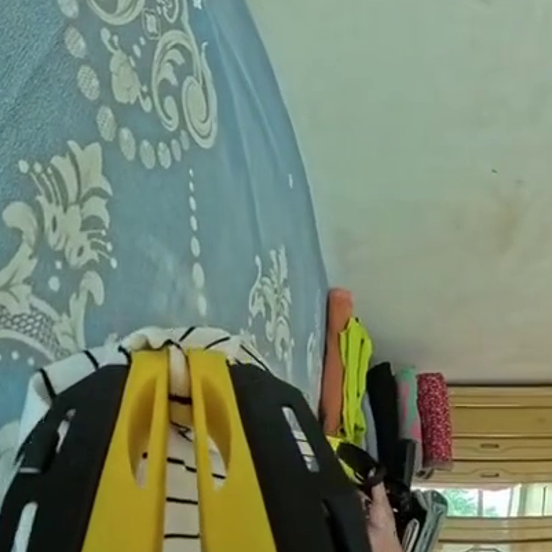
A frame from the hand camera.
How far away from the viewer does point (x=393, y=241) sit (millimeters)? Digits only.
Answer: 1332
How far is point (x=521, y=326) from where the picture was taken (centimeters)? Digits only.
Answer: 173.9
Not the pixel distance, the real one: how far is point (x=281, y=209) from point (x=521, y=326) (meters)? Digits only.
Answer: 1.573
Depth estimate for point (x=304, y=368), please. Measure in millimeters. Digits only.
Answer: 981
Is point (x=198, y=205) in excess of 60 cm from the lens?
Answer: no
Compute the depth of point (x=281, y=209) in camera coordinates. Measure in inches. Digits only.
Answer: 30.5
